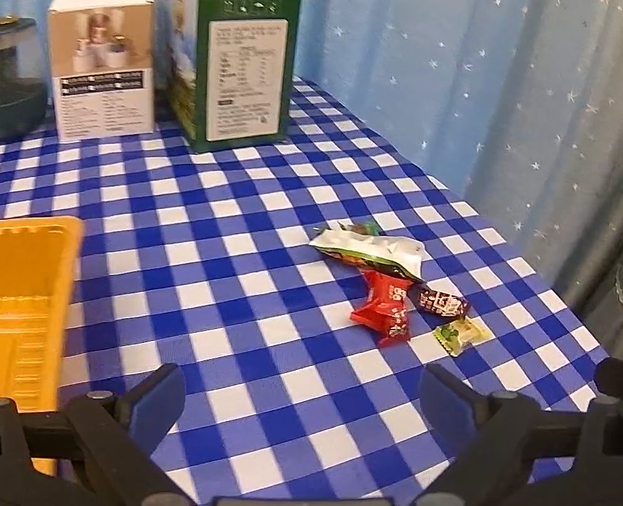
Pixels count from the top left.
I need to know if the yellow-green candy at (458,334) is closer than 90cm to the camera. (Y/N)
Y

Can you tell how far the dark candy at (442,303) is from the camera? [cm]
40.5cm

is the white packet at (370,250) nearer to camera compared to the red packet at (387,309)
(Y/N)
N

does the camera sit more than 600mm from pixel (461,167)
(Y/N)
Y

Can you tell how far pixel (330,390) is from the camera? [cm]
33.9cm

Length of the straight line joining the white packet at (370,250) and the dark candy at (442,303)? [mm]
85mm

